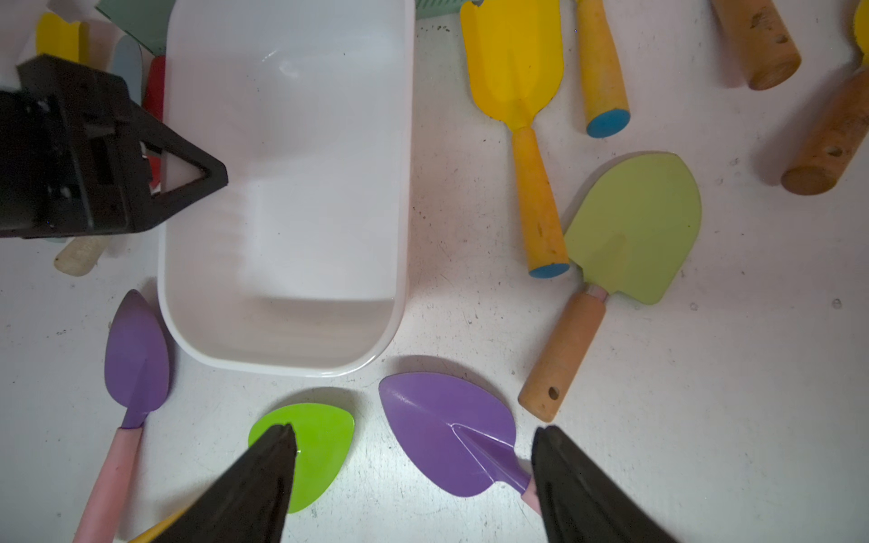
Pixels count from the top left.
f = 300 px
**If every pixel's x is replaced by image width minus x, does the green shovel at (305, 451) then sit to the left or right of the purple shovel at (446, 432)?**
right

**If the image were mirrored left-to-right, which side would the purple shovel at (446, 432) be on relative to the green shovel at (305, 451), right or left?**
left

